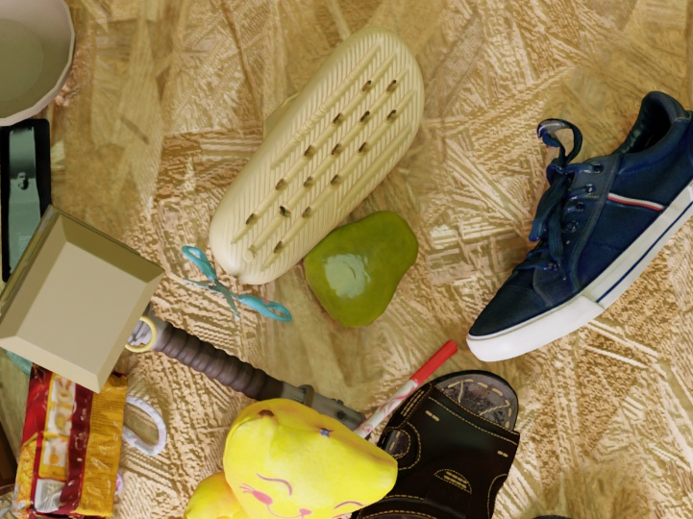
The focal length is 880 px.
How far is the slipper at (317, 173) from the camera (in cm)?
77.5
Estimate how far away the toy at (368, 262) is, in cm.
77.9
